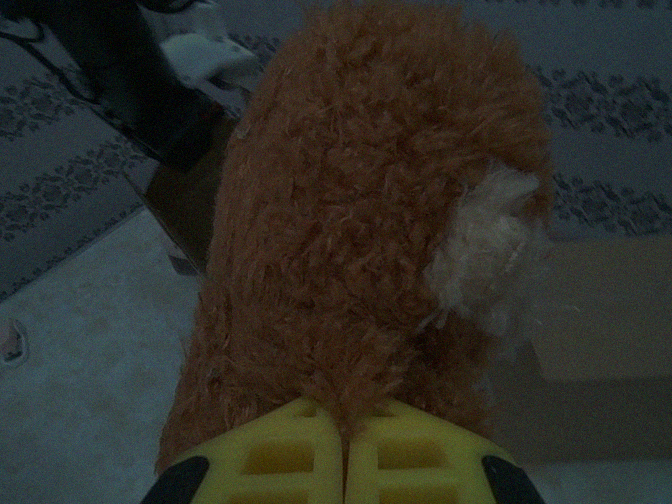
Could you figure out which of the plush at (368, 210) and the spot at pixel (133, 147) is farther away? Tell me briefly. The spot at pixel (133, 147).
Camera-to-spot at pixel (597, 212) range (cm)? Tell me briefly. That's 56.2 cm.
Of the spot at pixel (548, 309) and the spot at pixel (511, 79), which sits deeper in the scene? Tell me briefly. I'd go with the spot at pixel (548, 309).
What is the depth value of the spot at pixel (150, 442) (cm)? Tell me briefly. Approximately 43.3 cm.
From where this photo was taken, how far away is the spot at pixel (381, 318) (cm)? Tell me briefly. Depth: 8.4 cm.
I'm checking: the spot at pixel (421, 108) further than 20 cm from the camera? no
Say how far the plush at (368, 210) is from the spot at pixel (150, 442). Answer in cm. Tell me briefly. It's about 45.4 cm.
